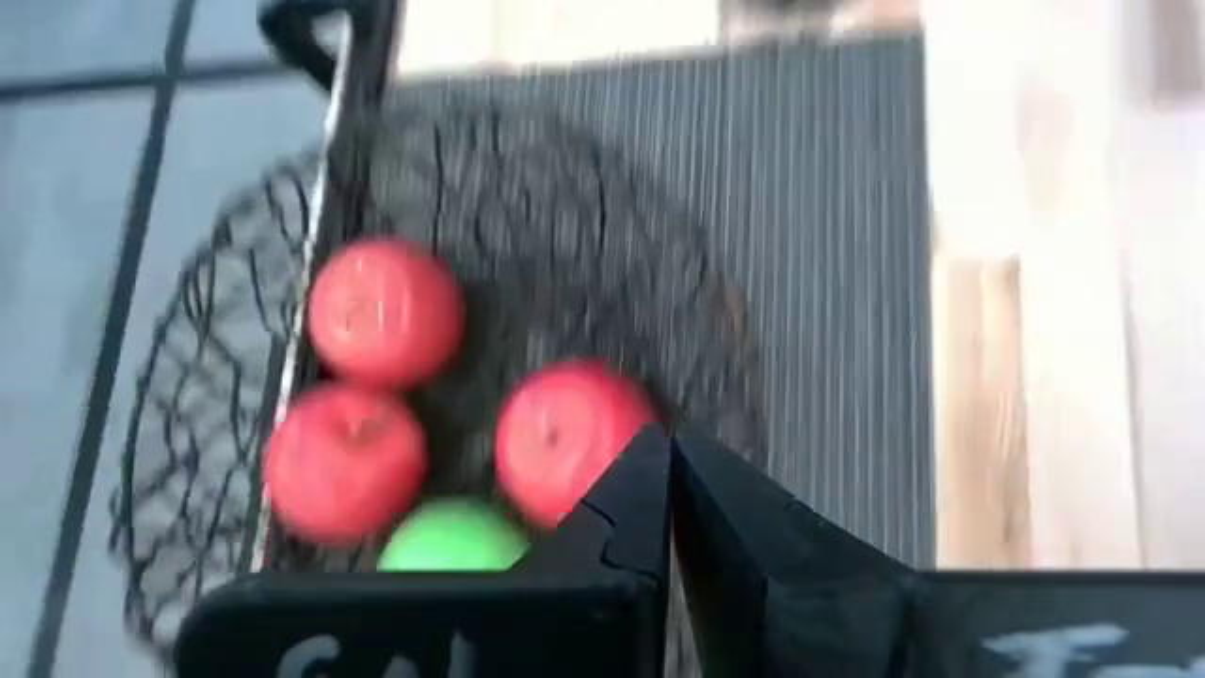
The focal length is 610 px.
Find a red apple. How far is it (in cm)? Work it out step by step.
Pixel: (345, 458)
Opposite edges: (264, 464), (426, 464)
Size in the image = 426 - 264 = 162 px
True size ≈ 8.3 cm
Distance = focal length * true size / size in the image = 610 * 8.3 / 162 = 31.3 cm
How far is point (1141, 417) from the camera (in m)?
0.289
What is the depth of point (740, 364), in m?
0.342
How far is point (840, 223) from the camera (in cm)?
34.4
